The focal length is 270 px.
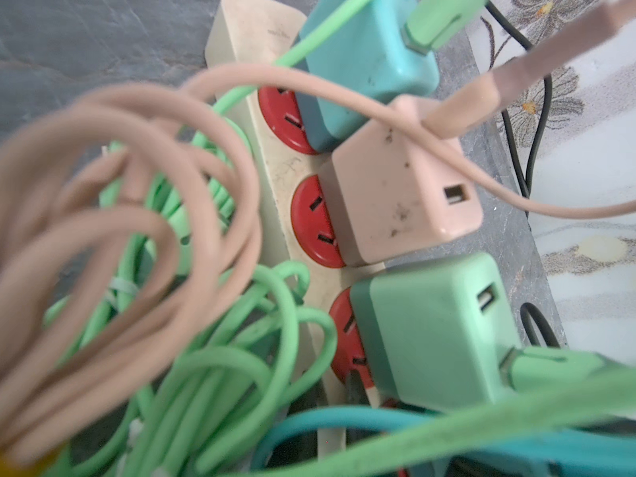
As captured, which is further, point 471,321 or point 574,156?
point 574,156

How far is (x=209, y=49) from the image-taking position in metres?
0.12

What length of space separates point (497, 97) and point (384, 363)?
79 mm

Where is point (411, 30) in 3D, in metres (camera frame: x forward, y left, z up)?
(0.074, -0.027, 0.055)

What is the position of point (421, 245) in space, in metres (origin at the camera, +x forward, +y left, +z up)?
(0.075, -0.030, -0.002)

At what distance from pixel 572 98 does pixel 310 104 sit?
1.322 ft

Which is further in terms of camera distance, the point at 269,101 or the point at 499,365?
the point at 269,101

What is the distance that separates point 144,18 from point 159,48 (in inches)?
0.48

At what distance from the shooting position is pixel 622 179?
0.970 ft

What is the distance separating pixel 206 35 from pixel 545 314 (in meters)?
0.39

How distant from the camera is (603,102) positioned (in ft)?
0.96

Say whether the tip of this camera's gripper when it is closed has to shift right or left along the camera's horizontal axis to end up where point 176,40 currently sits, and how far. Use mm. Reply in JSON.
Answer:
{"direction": "left", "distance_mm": 66}

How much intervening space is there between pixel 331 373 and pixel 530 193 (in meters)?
0.40

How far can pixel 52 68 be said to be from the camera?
0.09 m

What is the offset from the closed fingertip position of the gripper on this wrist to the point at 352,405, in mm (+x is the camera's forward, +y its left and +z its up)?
(-15, -5, 2)

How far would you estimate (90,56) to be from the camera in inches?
3.93

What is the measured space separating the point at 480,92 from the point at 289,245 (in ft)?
0.23

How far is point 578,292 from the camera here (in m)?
0.35

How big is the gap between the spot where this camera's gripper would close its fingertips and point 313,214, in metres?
0.06

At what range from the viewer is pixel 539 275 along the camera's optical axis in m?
0.30

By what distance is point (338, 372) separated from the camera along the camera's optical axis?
0.09m

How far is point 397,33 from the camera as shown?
0.247ft

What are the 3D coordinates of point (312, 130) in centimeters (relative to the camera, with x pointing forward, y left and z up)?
(10.0, 0.2, 3.8)

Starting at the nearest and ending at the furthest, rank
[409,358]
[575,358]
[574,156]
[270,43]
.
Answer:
[575,358] → [409,358] → [270,43] → [574,156]

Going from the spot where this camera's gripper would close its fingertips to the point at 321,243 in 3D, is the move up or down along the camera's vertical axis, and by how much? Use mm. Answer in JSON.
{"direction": "up", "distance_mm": 48}

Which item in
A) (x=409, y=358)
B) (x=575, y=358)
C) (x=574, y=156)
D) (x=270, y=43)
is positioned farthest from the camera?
(x=574, y=156)
